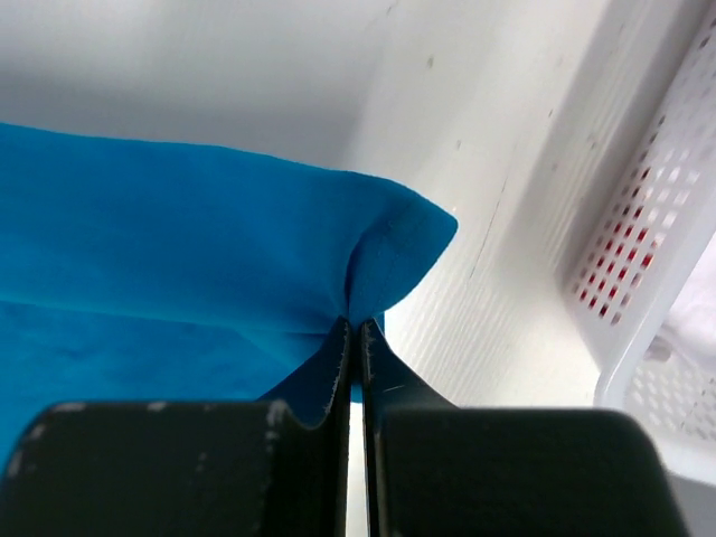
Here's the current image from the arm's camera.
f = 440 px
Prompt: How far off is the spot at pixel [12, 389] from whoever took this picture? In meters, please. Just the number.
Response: 0.269

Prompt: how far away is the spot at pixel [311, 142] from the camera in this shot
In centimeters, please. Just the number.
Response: 24.4

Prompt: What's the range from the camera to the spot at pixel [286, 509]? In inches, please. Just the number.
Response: 1.5

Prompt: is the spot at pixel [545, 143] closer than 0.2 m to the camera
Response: no

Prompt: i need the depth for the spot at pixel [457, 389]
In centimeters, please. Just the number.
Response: 30.5

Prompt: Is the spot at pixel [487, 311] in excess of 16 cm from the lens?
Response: yes

